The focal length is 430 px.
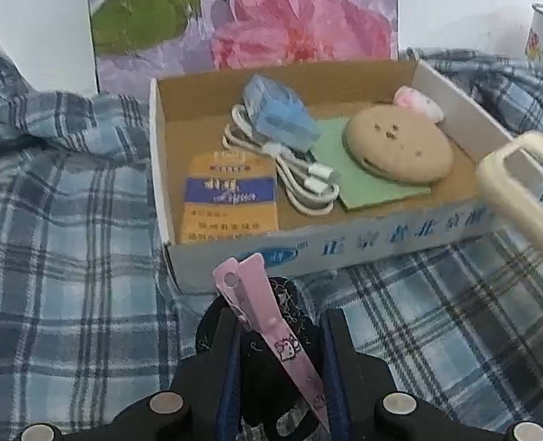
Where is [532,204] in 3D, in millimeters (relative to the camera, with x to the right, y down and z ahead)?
(105, -6, 151)

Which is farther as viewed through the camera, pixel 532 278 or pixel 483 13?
pixel 483 13

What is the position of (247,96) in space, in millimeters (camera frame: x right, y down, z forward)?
(-19, -93, 317)

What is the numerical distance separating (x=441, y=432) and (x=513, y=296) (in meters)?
0.185

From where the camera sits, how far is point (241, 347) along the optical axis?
112 millimetres

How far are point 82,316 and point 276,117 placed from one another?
16.9 centimetres

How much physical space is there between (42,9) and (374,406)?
450mm

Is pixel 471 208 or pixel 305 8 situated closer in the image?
pixel 471 208

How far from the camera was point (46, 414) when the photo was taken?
168mm

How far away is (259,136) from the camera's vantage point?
294 mm

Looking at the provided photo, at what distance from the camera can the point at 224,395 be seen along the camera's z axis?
87 millimetres

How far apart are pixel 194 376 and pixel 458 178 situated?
0.269 meters

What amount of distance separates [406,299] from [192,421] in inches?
6.68

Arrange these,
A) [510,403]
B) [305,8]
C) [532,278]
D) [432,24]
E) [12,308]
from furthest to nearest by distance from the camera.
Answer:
[432,24], [305,8], [532,278], [12,308], [510,403]

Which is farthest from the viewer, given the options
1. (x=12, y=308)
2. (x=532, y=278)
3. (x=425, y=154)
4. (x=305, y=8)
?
(x=305, y=8)

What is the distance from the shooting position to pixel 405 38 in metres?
0.491

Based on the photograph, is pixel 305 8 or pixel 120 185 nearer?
pixel 120 185

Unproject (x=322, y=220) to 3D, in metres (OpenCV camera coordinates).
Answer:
(0.031, 0.000, 0.263)

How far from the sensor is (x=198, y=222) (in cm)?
23.1

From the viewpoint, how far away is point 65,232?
251mm

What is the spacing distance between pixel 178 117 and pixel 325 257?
0.623 feet

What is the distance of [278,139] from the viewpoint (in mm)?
285

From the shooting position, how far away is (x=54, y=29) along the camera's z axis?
372 millimetres
